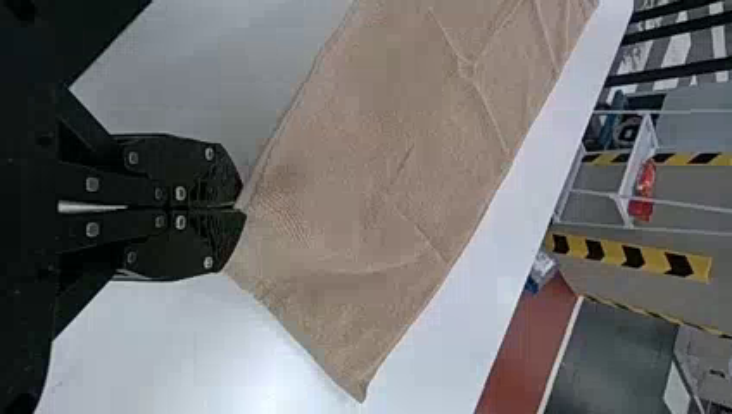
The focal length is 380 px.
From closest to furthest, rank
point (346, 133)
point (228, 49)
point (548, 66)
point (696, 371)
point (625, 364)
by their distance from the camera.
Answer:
point (228, 49) < point (346, 133) < point (548, 66) < point (625, 364) < point (696, 371)

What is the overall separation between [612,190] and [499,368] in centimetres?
124.8

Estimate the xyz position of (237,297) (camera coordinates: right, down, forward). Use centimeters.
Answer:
(-11.3, 7.8, 31.6)

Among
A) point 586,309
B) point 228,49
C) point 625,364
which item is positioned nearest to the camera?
point 228,49

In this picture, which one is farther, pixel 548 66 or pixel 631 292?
pixel 631 292

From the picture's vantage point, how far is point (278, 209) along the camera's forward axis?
0.328 meters

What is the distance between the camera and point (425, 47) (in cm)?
42.4

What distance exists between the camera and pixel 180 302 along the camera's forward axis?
288 millimetres

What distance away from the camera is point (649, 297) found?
2.206 m

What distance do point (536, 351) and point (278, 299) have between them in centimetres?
259.9

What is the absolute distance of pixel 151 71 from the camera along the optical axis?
26.5 centimetres

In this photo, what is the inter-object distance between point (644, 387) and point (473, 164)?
17.866ft

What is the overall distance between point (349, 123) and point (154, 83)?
0.562 ft

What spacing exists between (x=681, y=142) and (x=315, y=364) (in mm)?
2589

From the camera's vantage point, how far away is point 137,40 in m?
0.259

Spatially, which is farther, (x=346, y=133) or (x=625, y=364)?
(x=625, y=364)

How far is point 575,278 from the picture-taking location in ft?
8.245

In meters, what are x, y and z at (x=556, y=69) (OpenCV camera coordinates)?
(0.305, -0.224, 0.614)

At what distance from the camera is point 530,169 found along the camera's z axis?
59.5 cm

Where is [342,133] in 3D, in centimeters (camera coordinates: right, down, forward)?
(-2.9, -7.1, 37.0)

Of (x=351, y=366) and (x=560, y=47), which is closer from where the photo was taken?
(x=351, y=366)

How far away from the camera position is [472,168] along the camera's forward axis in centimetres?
49.1

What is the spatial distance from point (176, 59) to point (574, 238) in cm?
237.9
